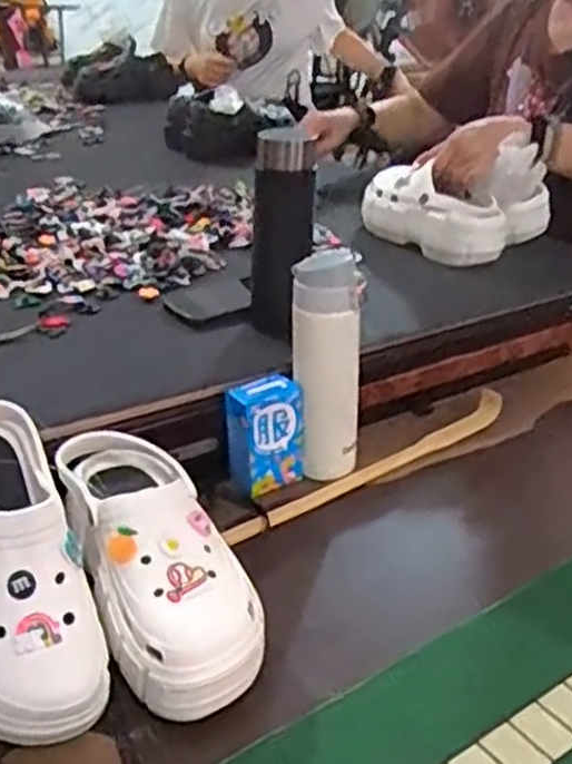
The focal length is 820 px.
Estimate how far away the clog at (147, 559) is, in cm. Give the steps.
Endpoints: (111, 430), (202, 719)
Real size: about 23.5 cm
Size in pixels = sqrt((202 - 111)^2 + (719 - 430)^2) = 303 px
Depth = focal length * real size / size in pixels = 820 * 23.5 / 303 = 63.6 cm
